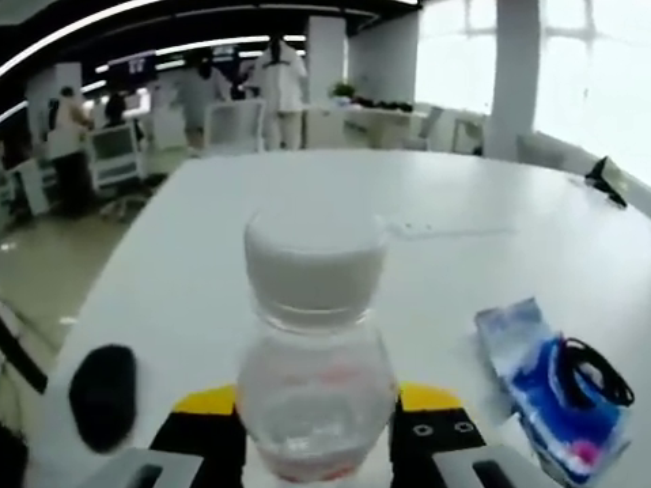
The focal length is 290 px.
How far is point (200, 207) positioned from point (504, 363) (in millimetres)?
527

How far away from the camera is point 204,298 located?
0.293 m

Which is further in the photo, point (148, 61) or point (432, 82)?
point (432, 82)

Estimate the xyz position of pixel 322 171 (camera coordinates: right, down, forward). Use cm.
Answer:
(-0.6, -17.9, 70.2)

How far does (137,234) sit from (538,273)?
65.1 centimetres

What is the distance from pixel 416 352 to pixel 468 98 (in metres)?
3.912

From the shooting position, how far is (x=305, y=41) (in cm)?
495.1

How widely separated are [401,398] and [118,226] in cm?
280.1

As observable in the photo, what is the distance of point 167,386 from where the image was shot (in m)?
0.193

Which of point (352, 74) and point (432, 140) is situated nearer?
point (432, 140)

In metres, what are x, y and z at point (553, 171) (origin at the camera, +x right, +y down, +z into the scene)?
(1.237, -0.410, 1.166)

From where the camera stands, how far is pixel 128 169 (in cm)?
203.8

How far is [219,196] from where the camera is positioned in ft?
1.815

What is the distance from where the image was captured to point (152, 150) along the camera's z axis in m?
3.194

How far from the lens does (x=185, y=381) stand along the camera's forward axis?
0.201 meters

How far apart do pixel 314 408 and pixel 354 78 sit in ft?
24.041

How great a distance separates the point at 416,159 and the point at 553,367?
2.682 feet

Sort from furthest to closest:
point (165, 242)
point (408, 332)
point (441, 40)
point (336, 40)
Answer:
point (336, 40), point (441, 40), point (165, 242), point (408, 332)

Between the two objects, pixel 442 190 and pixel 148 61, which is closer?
pixel 442 190

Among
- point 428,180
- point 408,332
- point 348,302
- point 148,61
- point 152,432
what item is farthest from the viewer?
point 148,61

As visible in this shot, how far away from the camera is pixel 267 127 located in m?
2.491

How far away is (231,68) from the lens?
2630 mm

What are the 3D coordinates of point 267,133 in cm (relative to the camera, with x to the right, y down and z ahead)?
(-53.8, -103.4, 252.4)
